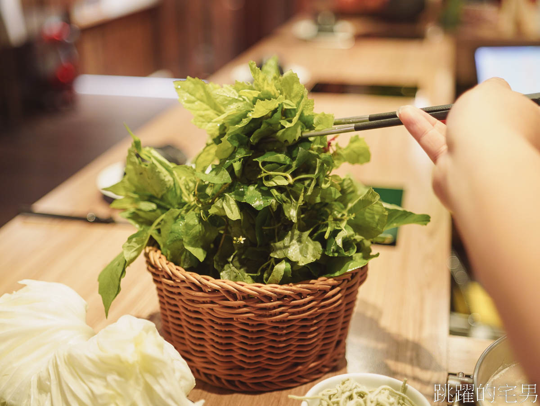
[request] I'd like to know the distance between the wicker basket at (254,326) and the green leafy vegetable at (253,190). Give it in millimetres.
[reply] 115
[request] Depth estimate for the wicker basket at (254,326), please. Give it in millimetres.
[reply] 698
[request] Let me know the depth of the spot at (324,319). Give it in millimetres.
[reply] 717
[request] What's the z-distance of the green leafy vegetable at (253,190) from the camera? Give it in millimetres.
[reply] 699
